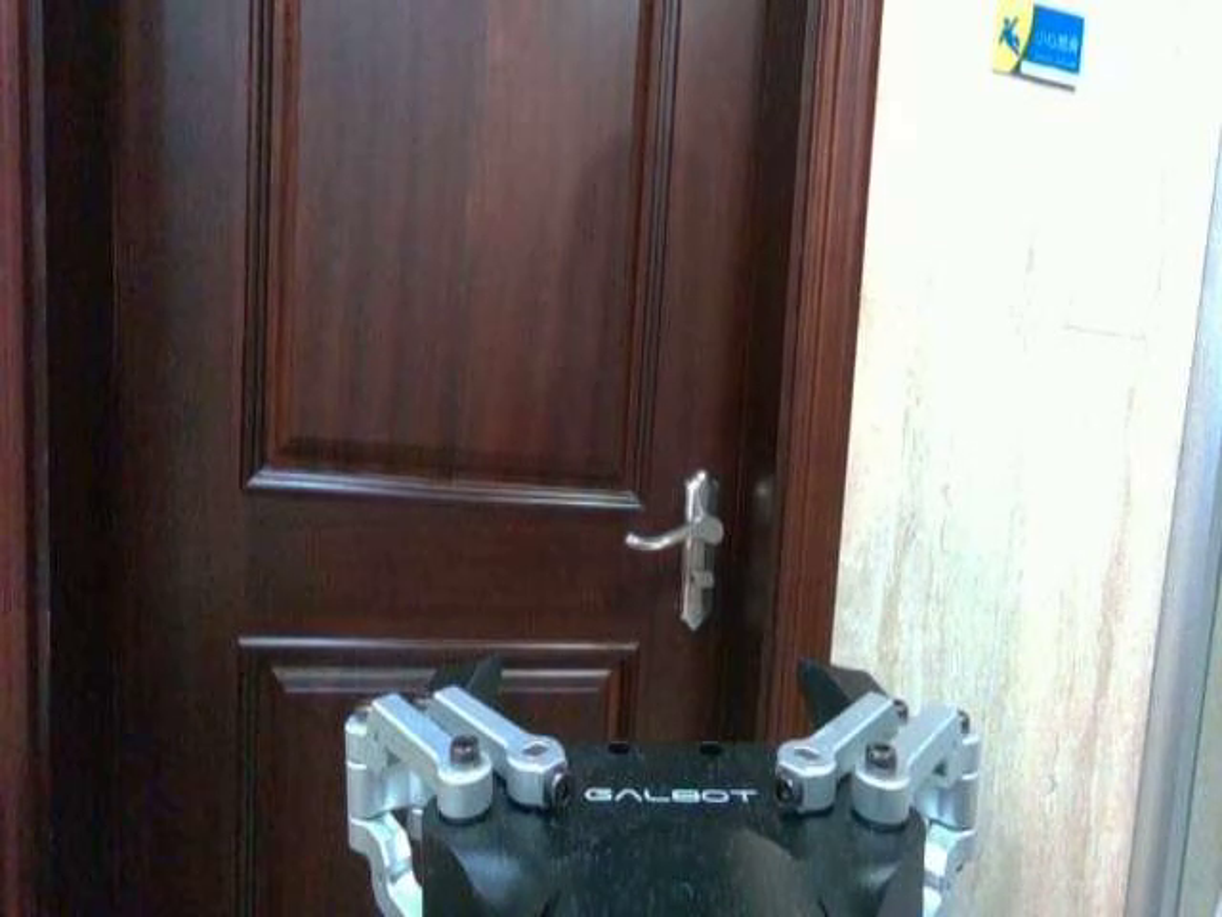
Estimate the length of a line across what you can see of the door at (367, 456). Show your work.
Real span: about 71.9 cm
Edges: (117, 456), (738, 458)
Apparent span = sqrt((738 - 117)^2 + (458 - 456)^2) = 621 px
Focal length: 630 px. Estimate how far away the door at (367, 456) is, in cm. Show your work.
Distance = focal length * real span / apparent span = 630 * 71.9 / 621 = 72.9 cm
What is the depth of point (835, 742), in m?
0.14
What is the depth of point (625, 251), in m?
0.79
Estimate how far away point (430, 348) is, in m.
0.75
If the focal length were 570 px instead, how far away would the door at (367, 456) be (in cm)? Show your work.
Distance = focal length * real span / apparent span = 570 * 71.9 / 621 = 66.0 cm
